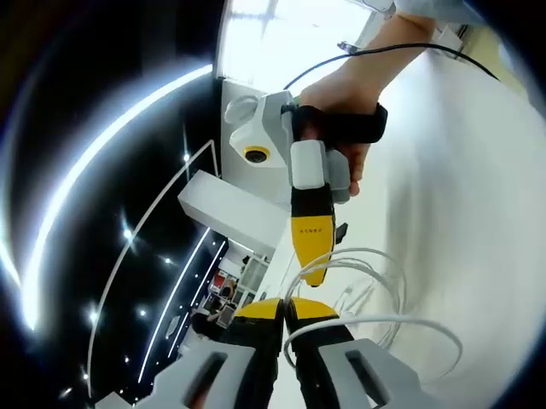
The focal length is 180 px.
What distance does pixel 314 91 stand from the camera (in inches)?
4.88

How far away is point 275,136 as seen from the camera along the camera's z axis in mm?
147

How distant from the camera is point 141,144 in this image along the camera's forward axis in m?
1.66

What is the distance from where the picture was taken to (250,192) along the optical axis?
424.8cm

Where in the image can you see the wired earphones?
(390,318)

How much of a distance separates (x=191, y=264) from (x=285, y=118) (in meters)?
5.24

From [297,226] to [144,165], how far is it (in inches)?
107.13

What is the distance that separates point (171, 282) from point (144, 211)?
240.7 centimetres

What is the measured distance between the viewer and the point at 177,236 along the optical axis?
348.6 cm

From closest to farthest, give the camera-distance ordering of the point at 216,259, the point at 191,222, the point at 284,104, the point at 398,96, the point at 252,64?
the point at 284,104 < the point at 398,96 < the point at 252,64 < the point at 191,222 < the point at 216,259

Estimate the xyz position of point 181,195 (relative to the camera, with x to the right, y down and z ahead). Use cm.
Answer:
(-172.8, -33.6, 274.8)

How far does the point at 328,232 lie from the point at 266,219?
108.09 inches

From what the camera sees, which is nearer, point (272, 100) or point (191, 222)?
point (272, 100)

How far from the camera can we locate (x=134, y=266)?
7.784ft

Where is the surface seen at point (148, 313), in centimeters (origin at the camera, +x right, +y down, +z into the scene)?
(-324.6, 239.6, 300.9)

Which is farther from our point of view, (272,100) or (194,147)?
(194,147)

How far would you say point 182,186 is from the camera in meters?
3.02

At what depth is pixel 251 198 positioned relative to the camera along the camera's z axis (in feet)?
9.73
